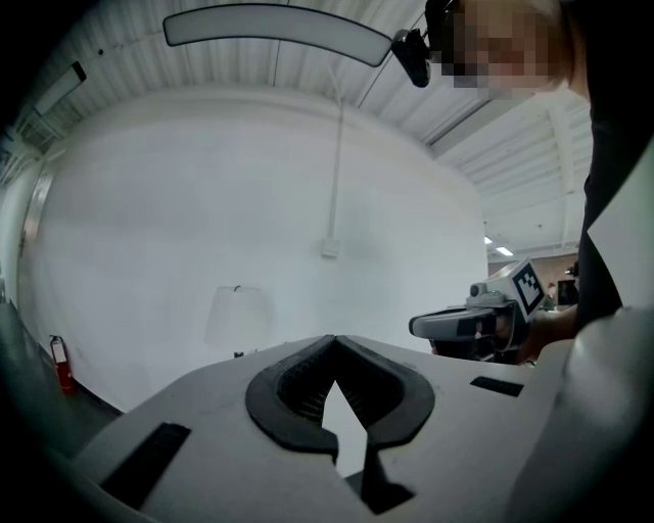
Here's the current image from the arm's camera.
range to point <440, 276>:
103 centimetres.
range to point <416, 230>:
100 centimetres.
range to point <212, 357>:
55 centimetres.
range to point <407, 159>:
108 centimetres.
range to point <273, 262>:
70 centimetres.
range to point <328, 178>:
83 centimetres.
